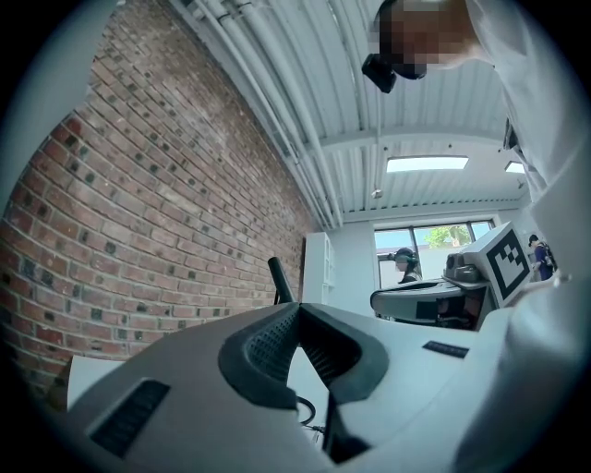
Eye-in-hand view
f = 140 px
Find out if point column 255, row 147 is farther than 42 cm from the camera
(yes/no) Yes.
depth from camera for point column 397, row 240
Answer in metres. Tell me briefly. Measured from the camera, point column 397, row 240 is 2.759 m away.
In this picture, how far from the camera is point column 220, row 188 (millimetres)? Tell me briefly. Relative to the camera, point column 220, row 188 sits at a depth of 727 mm.
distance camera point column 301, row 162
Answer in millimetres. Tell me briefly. Measured from the camera, point column 301, row 162 is 1565 mm away.
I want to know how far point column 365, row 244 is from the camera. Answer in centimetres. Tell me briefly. Point column 365, row 244 lies at roughly 276.2 cm from the camera.
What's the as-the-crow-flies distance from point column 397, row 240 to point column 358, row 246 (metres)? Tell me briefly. The distance of point column 397, row 240 from point column 358, row 246 is about 0.976 m.
